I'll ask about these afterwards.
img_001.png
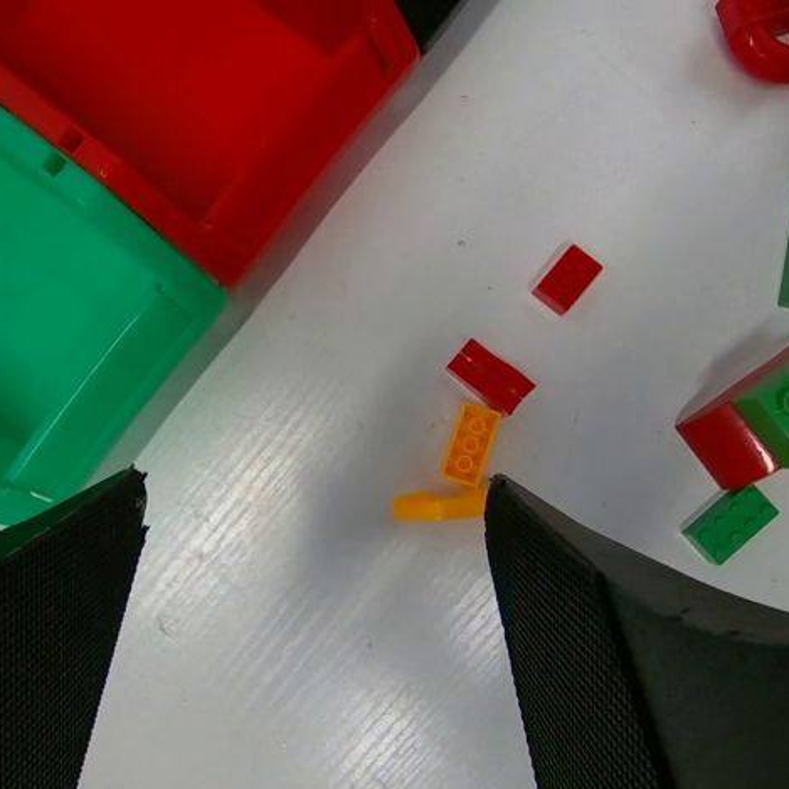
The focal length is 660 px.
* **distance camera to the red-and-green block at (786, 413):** 22.6 centimeters
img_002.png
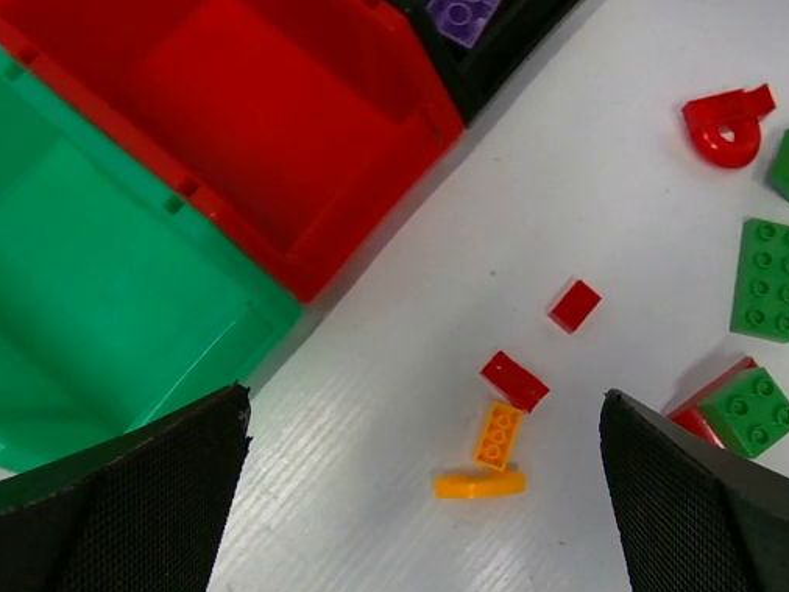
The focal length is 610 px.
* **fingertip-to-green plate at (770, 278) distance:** 25.6 centimeters
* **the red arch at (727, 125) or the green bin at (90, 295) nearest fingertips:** the green bin
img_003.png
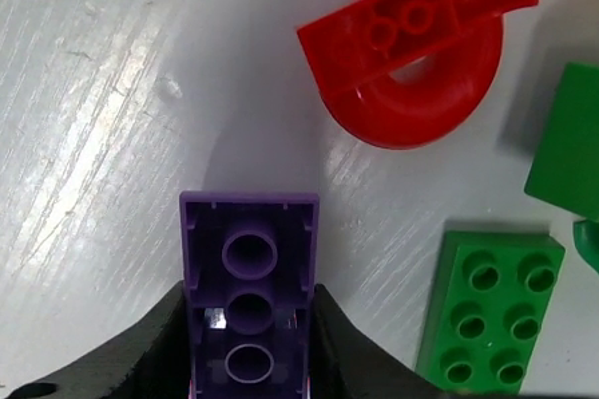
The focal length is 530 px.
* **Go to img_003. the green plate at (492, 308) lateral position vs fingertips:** right 6.8 centimeters
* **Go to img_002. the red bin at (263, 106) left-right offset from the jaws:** left 9.7 centimeters
